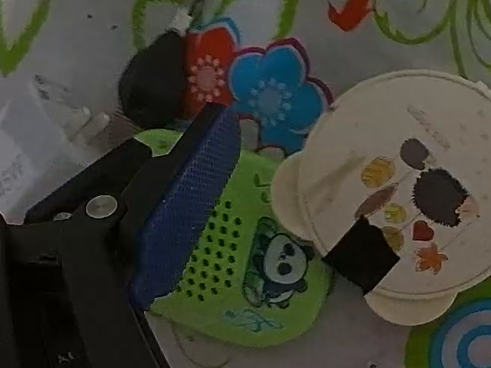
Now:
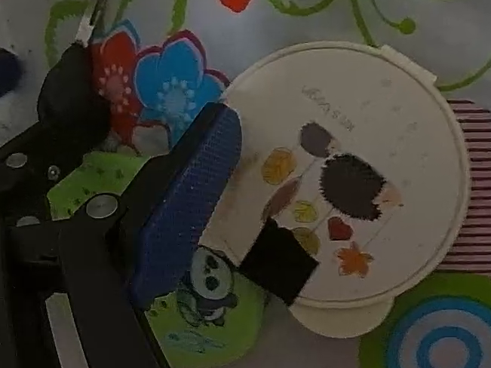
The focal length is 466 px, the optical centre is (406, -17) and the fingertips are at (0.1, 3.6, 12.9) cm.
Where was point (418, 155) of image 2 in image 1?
out of view
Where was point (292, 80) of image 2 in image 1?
[399, 99]
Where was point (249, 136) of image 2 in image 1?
[354, 142]
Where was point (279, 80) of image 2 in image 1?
[387, 97]
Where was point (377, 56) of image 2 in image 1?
[474, 90]
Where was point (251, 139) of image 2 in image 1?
[355, 145]
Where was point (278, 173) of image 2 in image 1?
[377, 177]
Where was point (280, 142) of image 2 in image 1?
[382, 151]
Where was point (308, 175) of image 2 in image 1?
[404, 182]
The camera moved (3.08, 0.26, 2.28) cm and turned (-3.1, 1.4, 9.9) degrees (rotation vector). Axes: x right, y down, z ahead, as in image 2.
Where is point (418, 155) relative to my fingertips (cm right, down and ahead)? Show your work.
Same point in image 1: out of view, so can't triangulate
Depth by eye ≈ 11.3 cm
Right of the camera ≈ 0.3 cm
Down from the camera ≈ 4.4 cm
From the fingertips = (right, down, depth) - fingertips = (0.3, 4.4, 11.3) - (0.1, 3.6, 12.9) = (0.2, 0.8, -1.6) cm
Between the fingers? yes
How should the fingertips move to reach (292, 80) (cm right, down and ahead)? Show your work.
Same point in image 1: (399, 99)
Lens distortion: small
Corrected for the turn = (399, 99) rotated by (3.1, -1.4, -9.9) degrees = (405, 73)
Disparity in x = 405 - 292 = 113 px
Pixels from centre = 405 - 406 = -1 px
Depth = (focal length × move right - pixels from centre × move ahead) / disparity = (466 × 3.08 - (-1) × 2.28) / 113 = (1435.28 - (-2.28)) / 113 = 1437.56 / 113 = 12.7 cm
Right of the camera = (x - centre x) × depth / focal length = (292 - 406) × 12.7 / 466 = -3.1 cm
Down from the camera = (y - centre y) × depth / focal length = (80 - (-17)) × 12.7 / 466 = 2.6 cm
From the fingertips = (right, down, depth) - fingertips = (-3.1, 2.6, 12.7) - (0.1, 3.6, 12.9) = (-3.2, -1.0, -0.2) cm
Between the fingers? maybe
